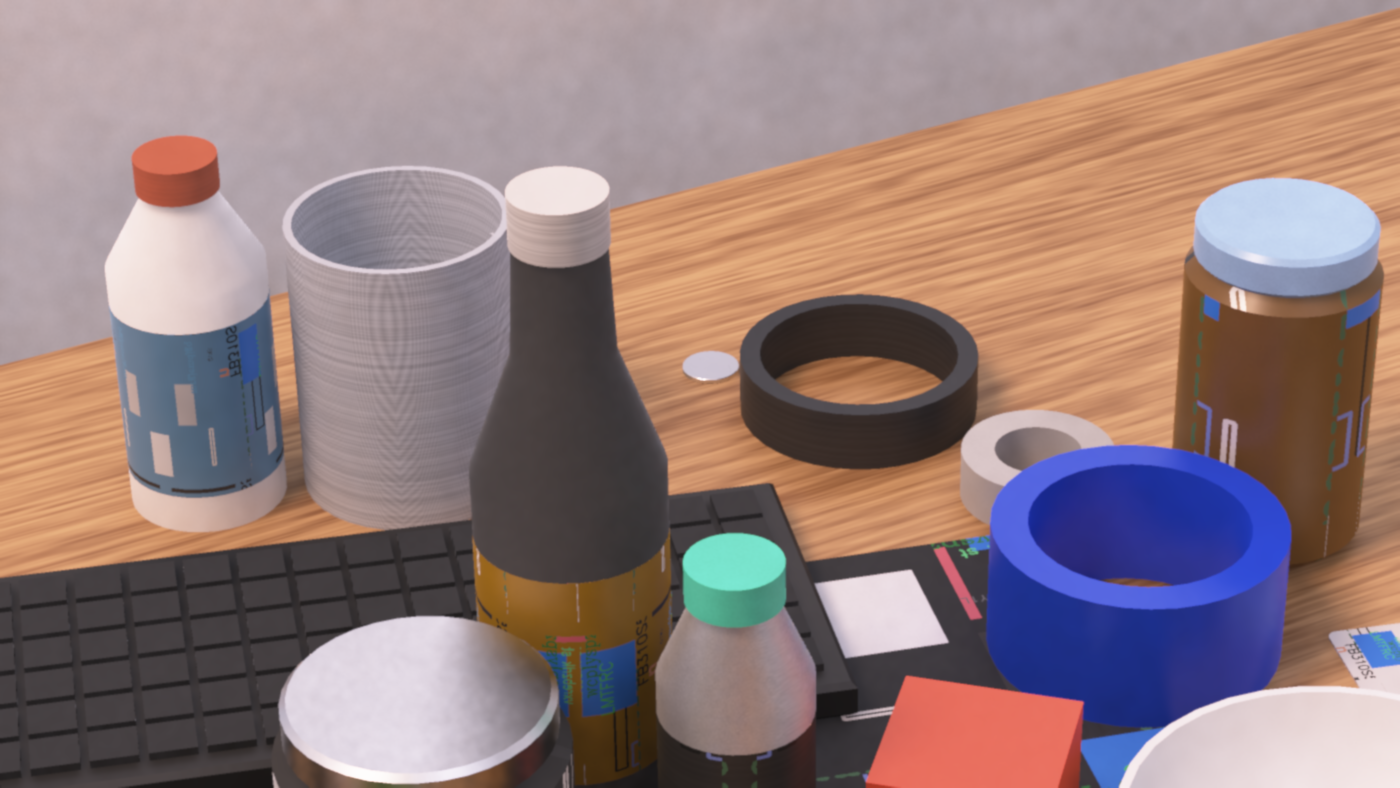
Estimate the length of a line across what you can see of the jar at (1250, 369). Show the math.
Actual span: about 6.7 cm
Edge pixels: (1178, 362), (1372, 381)
Span in the image = sqrt((1372 - 1178)^2 + (381 - 362)^2) = 195 px
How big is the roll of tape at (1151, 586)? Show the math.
Actual span: about 9.9 cm
Edge pixels: (988, 577), (1285, 595)
Span in the image = sqrt((1285 - 988)^2 + (595 - 577)^2) = 298 px
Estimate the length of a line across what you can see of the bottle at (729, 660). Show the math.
Actual span: about 4.5 cm
Edge pixels: (659, 660), (812, 660)
Span in the image = 812 - 659 = 153 px
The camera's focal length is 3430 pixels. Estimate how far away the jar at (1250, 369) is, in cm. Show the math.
Depth = focal length * actual span / span in the image = 3430 * 6.7 / 195 = 117.9 cm
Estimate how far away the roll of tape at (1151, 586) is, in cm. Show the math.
Depth = focal length * actual span / span in the image = 3430 * 9.9 / 298 = 113.9 cm
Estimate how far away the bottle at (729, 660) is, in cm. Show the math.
Depth = focal length * actual span / span in the image = 3430 * 4.5 / 153 = 100.9 cm
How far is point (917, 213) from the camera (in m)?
1.460
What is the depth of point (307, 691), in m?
0.999
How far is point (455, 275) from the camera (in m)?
1.208
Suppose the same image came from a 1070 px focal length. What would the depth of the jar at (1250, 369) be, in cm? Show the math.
Depth = focal length * actual span / span in the image = 1070 * 6.7 / 195 = 36.8 cm
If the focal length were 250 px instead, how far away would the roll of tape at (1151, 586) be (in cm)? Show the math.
Depth = focal length * actual span / span in the image = 250 * 9.9 / 298 = 8.3 cm
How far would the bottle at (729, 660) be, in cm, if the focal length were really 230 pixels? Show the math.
Depth = focal length * actual span / span in the image = 230 * 4.5 / 153 = 6.8 cm
